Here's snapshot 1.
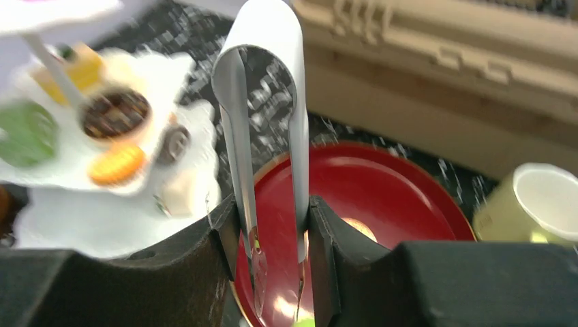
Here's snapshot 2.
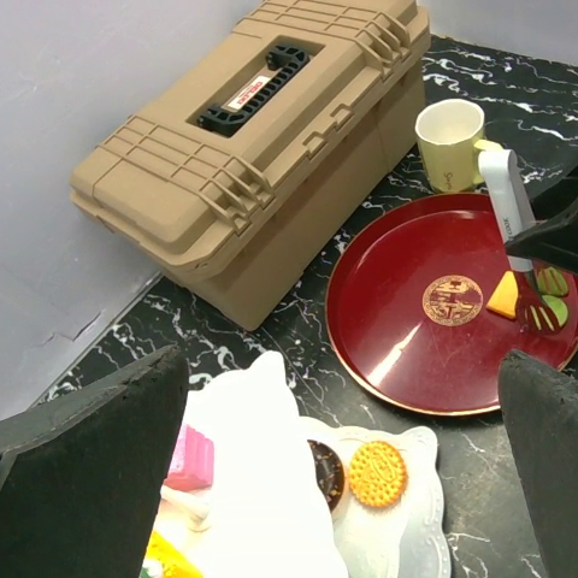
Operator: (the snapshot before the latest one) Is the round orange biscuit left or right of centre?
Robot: left
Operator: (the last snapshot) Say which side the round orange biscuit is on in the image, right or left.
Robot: right
